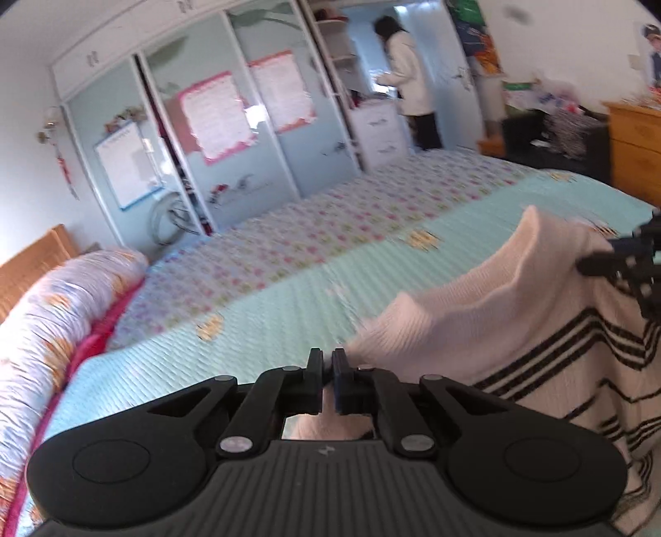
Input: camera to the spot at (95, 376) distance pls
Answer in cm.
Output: 65.0 centimeters.
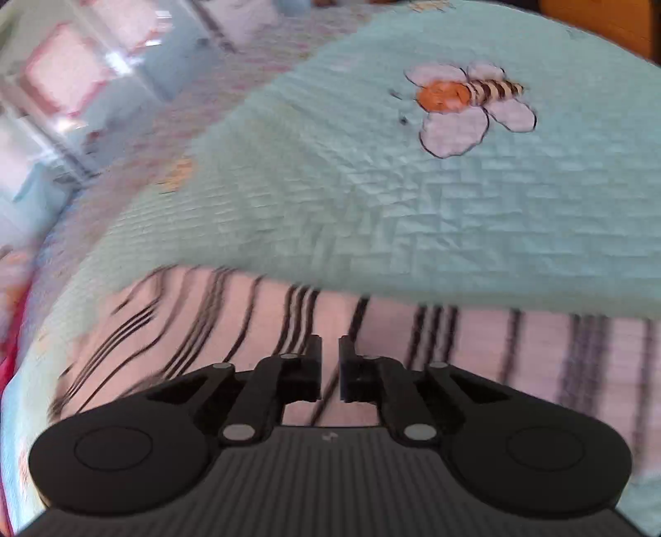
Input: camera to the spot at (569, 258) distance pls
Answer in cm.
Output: 14.6 centimeters.
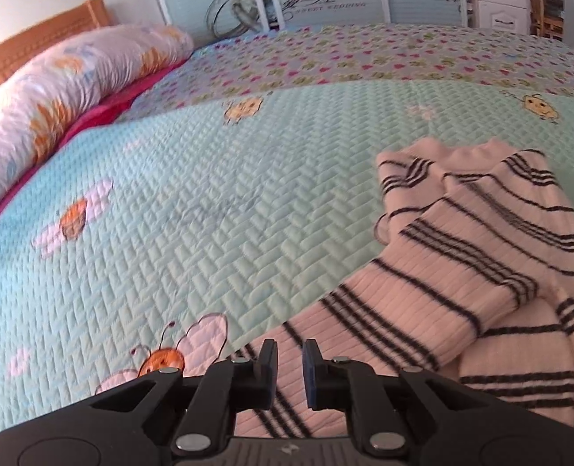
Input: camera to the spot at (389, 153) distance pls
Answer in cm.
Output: 35.6 centimeters.
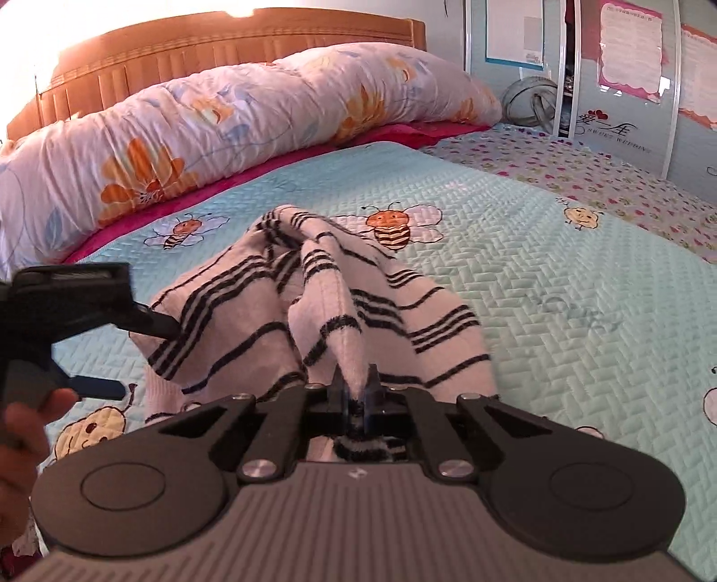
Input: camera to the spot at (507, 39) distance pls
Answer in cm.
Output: 153.1 centimeters.
